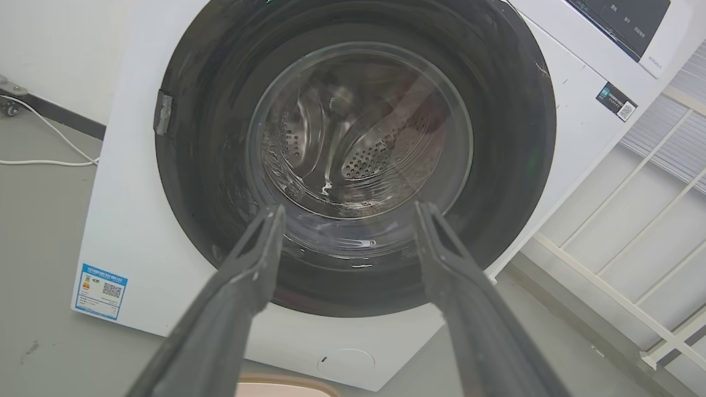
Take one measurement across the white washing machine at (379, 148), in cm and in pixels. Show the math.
Actual size ≈ 61.9 cm
Edges: (116, 91), (571, 191)
Size in pixels = √((571 - 116)² + (191 - 91)²) = 466 px
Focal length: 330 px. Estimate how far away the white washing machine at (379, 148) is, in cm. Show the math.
Depth = focal length × actual size / size in pixels = 330 × 61.9 / 466 = 43.8 cm
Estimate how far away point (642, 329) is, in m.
1.644
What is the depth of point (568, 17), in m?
0.376
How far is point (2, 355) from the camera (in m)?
0.459
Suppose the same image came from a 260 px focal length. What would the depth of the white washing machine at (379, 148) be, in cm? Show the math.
Depth = focal length × actual size / size in pixels = 260 × 61.9 / 466 = 34.5 cm
